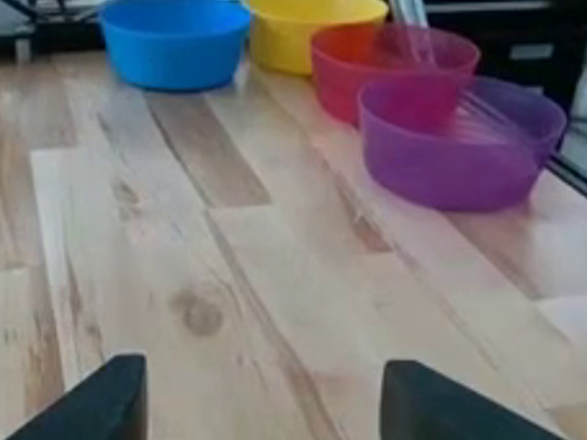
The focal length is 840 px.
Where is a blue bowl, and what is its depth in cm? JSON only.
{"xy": [168, 50], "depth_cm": 62.4}
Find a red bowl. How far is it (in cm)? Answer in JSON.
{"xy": [420, 47], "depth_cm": 60.5}
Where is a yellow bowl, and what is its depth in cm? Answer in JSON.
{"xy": [281, 1], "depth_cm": 71.2}
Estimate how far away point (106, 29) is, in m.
0.648
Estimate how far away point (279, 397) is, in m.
0.336
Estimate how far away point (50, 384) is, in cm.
34.1
